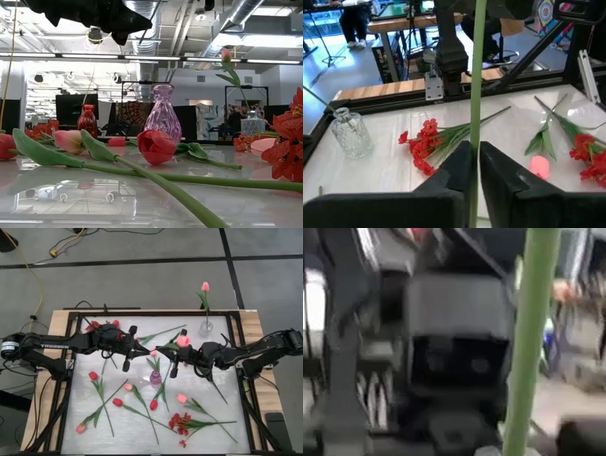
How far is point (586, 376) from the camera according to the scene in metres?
4.972

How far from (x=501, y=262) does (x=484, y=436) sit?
91mm

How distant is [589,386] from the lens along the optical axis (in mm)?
4733

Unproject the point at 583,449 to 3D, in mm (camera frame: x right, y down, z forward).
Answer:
(58, 48, 207)

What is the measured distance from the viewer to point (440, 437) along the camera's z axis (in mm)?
210

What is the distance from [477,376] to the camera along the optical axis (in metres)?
0.214

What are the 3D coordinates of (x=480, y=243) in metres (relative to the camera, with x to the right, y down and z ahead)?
(0.013, -0.049, 0.244)

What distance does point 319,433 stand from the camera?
21.5 cm

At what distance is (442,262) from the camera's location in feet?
0.819

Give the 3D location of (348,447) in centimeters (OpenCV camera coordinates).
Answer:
(-4.9, 4.9, 21.6)

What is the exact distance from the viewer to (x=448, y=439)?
0.212m

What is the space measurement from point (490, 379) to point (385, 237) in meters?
0.233

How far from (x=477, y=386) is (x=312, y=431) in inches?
3.09

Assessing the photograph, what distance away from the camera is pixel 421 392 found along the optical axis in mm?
214

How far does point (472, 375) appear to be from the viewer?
0.698 ft

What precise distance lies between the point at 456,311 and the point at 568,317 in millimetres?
5259
